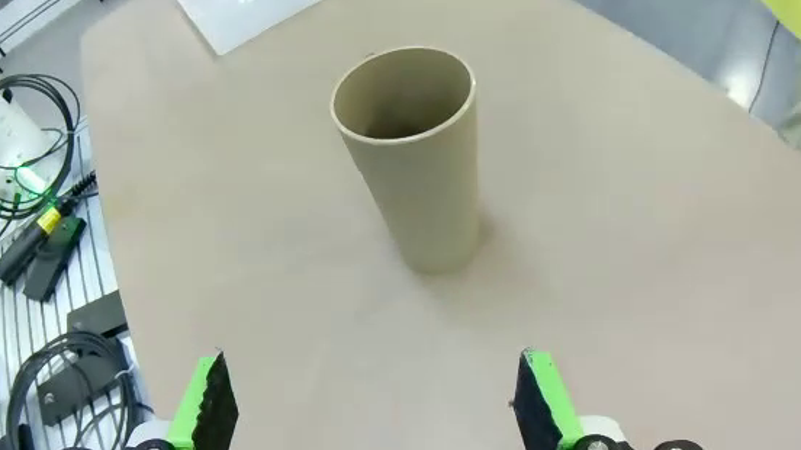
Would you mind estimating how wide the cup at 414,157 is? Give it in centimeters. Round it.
approx. 8 cm
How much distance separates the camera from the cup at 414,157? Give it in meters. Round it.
approx. 0.30 m
